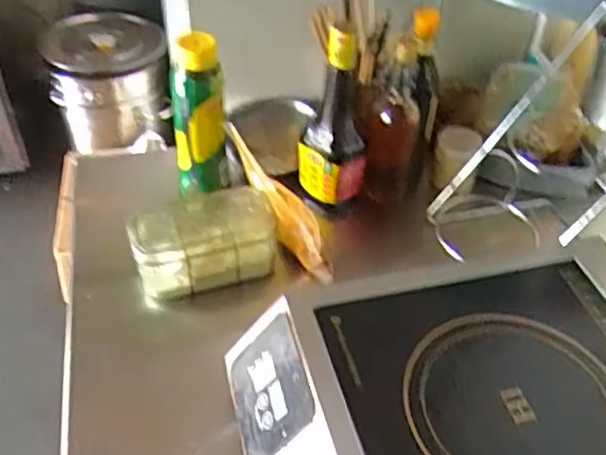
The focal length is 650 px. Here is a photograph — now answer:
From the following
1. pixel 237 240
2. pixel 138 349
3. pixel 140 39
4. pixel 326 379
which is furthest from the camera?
pixel 140 39

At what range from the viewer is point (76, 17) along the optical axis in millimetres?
2052

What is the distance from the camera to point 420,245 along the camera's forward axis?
3.352 ft

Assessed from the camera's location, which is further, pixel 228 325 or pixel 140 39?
pixel 140 39

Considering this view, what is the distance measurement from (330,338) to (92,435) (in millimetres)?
461

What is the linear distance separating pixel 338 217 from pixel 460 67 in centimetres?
34.0

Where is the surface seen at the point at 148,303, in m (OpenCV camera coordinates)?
(-0.202, 0.099, 0.860)

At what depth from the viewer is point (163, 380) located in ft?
2.99

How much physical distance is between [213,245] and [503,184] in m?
0.47

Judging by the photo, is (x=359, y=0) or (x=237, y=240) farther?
(x=359, y=0)

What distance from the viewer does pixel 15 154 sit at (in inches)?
83.33

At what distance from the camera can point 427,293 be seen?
703 millimetres

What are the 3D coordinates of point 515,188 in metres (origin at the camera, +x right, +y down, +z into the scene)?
(0.329, -0.060, 1.007)

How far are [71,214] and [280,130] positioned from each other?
102.9cm

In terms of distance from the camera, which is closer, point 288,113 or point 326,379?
point 326,379

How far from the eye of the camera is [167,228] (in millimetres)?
859

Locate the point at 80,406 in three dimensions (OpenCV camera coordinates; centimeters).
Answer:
(-31.2, 25.1, 92.1)

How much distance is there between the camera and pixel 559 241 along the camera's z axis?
758 mm

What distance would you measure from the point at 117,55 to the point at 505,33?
135.5 centimetres

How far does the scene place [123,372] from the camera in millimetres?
909

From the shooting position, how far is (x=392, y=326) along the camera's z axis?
705 millimetres

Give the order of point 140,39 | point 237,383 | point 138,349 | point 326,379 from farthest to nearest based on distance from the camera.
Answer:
point 140,39
point 138,349
point 237,383
point 326,379

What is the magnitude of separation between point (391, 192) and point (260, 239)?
10.19 inches
